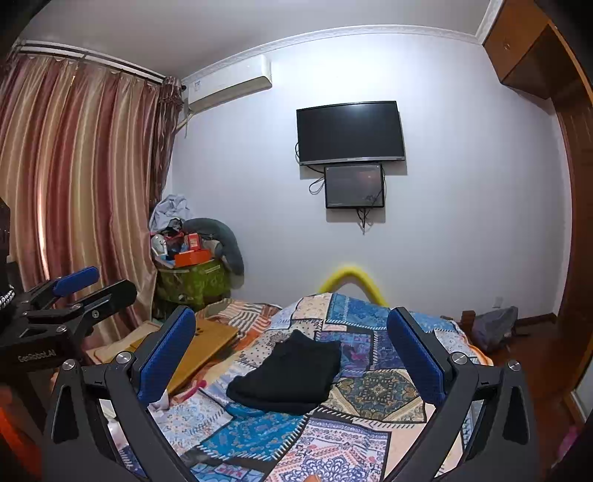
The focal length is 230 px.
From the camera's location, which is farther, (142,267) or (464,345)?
(142,267)

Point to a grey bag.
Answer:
(493, 326)

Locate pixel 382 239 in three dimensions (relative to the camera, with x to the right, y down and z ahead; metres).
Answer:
(0.628, -0.046, 1.477)

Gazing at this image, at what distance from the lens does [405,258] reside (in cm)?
143.9

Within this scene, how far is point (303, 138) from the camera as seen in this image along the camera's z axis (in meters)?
1.475

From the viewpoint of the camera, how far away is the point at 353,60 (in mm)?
1285

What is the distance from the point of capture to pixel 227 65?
1566 millimetres

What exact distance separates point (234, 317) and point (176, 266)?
72.4 centimetres

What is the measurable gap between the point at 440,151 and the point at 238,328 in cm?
162.8

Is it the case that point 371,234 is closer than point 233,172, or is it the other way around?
point 371,234

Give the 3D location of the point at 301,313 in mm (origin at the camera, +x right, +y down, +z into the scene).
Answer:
(45, 257, 853)

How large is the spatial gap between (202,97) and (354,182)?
4.998ft

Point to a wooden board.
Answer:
(200, 349)

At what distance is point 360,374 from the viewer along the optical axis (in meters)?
0.498

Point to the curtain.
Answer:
(74, 178)

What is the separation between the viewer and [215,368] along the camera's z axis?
1.962ft

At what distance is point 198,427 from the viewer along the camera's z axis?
0.373m

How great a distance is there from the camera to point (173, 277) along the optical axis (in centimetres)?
154.8

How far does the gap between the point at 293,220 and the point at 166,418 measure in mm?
1472

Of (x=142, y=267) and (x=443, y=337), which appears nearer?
(x=443, y=337)
